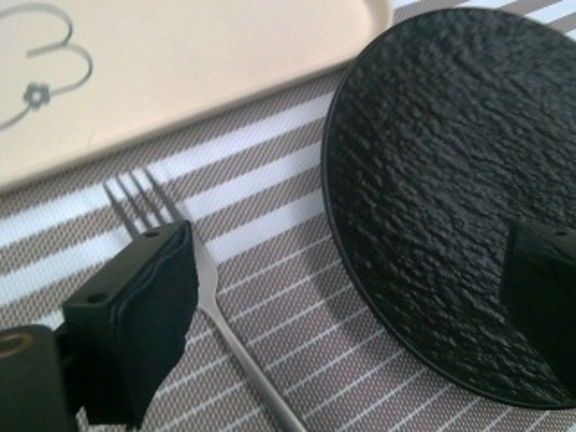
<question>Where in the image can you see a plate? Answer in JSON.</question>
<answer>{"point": [490, 135]}</answer>
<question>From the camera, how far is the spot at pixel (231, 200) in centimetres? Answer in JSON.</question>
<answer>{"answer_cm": 18.8}</answer>
